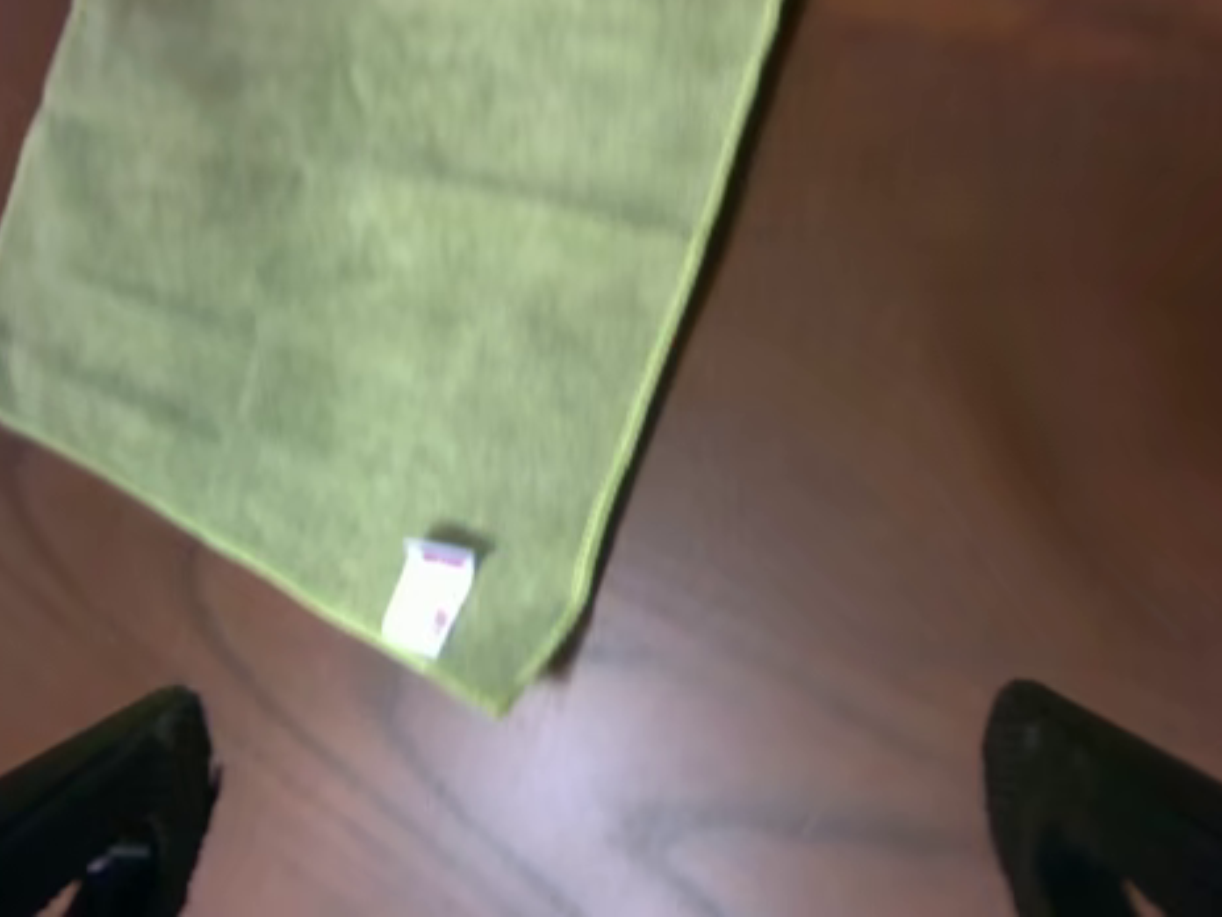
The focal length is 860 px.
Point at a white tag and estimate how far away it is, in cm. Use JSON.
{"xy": [438, 575], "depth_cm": 26.0}
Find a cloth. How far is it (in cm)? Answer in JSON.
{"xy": [367, 196], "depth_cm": 28.7}
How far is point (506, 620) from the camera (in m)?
0.252
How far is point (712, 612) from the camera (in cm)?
22.9
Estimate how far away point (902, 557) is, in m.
0.211
